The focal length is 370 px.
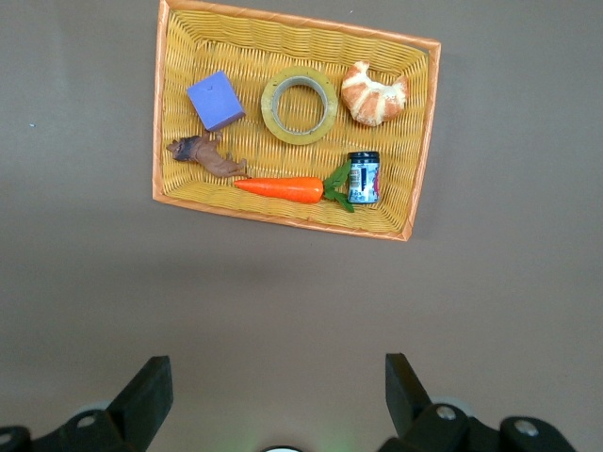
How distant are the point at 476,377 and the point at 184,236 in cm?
58.0

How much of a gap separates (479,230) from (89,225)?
2.171 feet

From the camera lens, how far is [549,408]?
2.187 ft

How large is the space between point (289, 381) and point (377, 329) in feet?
0.617

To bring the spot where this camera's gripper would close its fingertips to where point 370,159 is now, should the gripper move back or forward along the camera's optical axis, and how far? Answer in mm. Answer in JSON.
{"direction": "forward", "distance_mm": 385}

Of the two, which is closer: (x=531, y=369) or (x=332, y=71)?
(x=332, y=71)

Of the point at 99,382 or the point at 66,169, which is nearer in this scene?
the point at 66,169

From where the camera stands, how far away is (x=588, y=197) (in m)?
0.597

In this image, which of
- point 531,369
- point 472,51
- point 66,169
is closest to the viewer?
point 472,51

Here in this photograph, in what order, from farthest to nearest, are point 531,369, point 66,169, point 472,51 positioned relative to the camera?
point 531,369
point 66,169
point 472,51

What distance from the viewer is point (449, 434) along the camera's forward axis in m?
0.095

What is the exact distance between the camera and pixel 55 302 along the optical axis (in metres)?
0.646

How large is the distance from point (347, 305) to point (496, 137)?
0.371 meters

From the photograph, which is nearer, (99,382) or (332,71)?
(332,71)

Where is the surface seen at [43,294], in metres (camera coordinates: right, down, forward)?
(-0.463, 0.119, 0.644)

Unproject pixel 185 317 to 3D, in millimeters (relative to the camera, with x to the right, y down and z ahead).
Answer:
(-210, 161, 647)

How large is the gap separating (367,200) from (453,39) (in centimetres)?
28.3

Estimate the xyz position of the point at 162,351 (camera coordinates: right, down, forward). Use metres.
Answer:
(-0.256, 0.226, 0.659)

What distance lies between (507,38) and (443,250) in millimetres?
346

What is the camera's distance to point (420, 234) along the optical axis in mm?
613

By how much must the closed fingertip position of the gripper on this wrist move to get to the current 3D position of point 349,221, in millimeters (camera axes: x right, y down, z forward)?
(82, -69, 406)

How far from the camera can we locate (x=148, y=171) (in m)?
0.603

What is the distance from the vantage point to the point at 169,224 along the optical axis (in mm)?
618

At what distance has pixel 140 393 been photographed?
0.398 feet

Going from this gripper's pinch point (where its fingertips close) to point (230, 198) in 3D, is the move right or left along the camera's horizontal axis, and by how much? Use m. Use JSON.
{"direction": "left", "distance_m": 0.103}

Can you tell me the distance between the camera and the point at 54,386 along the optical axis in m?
0.675

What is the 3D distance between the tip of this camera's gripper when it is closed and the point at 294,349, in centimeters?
51.6
